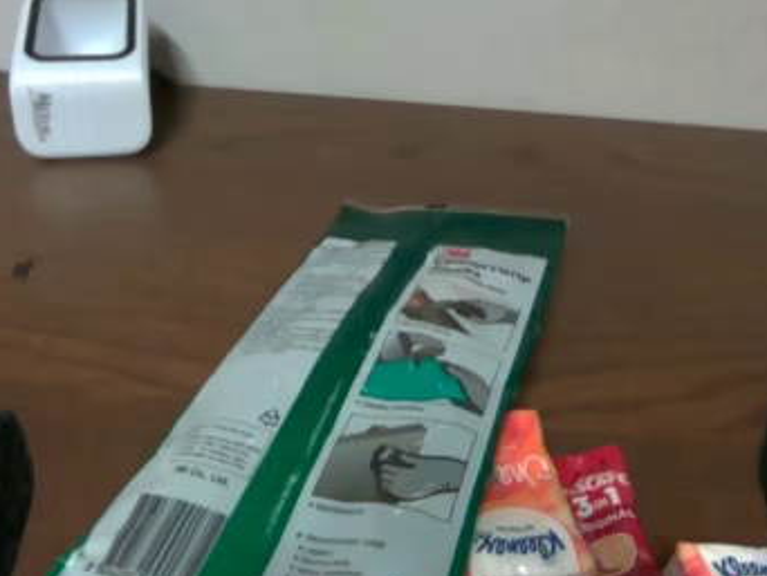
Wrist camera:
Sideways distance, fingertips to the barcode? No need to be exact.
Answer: The off-center distance of the barcode from the gripper centerline is 7 cm left.
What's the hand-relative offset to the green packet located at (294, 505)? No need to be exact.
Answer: To bring the fingertips to the green packet, the gripper must move 3 cm left, 13 cm down and 11 cm forward.
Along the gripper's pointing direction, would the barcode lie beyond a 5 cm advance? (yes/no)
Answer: yes
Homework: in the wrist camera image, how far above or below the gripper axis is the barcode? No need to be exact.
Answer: On the wrist cam picture, the barcode is away from where the fingers aim, vertically, by 13 cm down.
